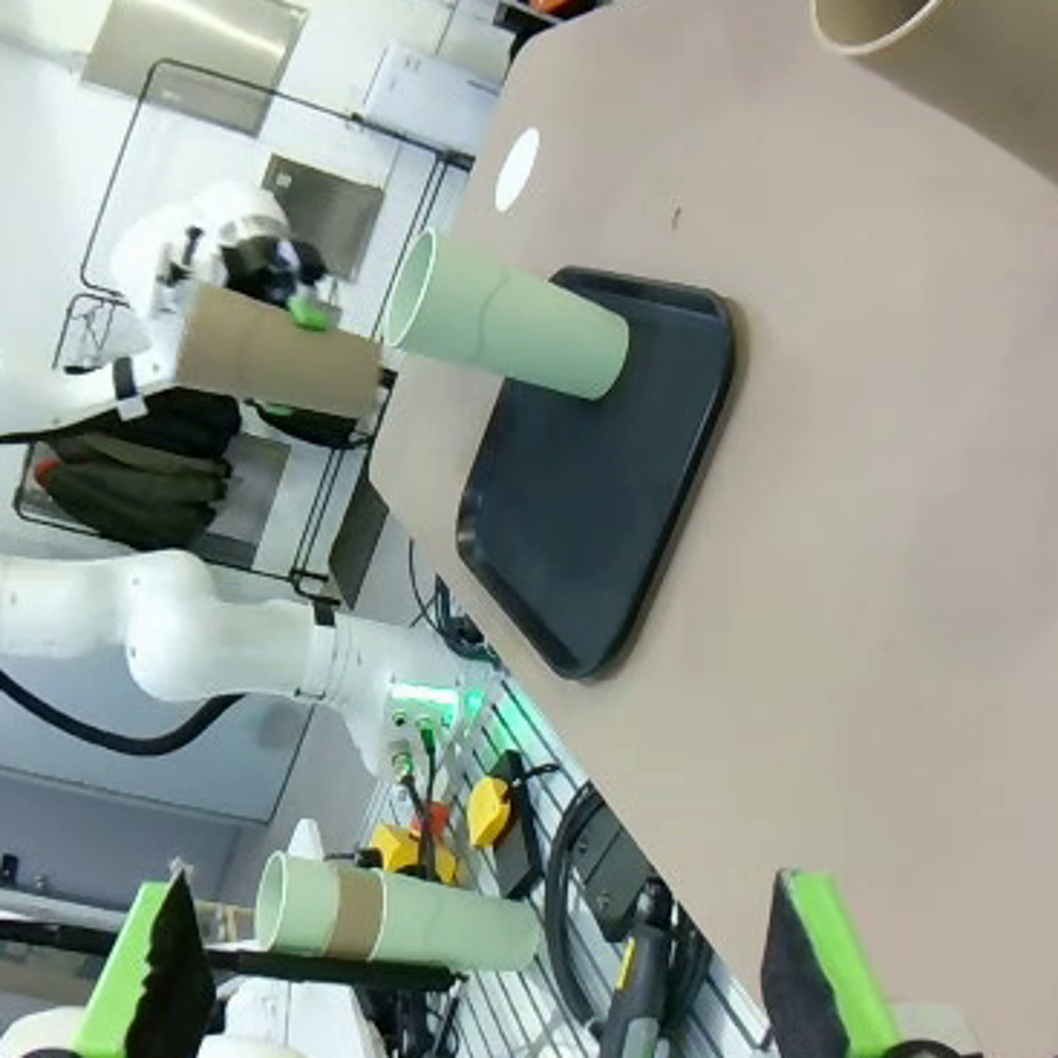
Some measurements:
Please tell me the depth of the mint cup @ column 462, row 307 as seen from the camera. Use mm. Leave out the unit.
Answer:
665
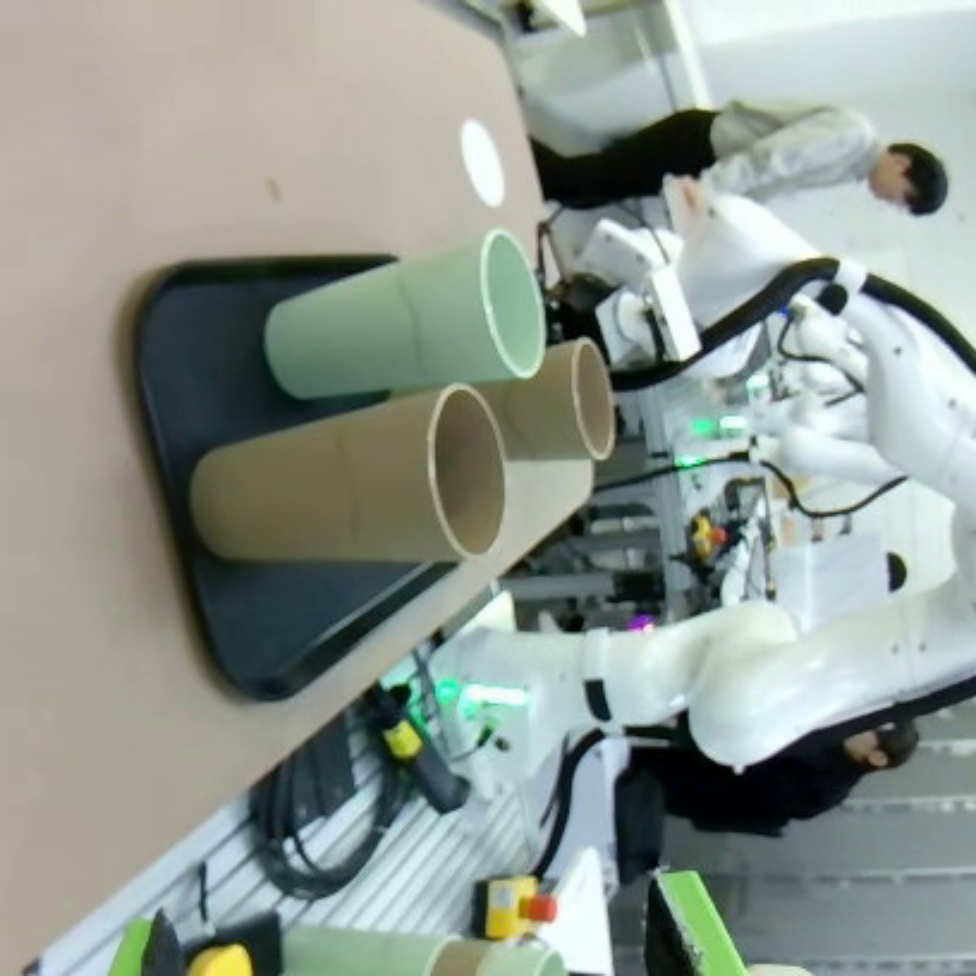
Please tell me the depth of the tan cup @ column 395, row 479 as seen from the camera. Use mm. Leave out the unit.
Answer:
393
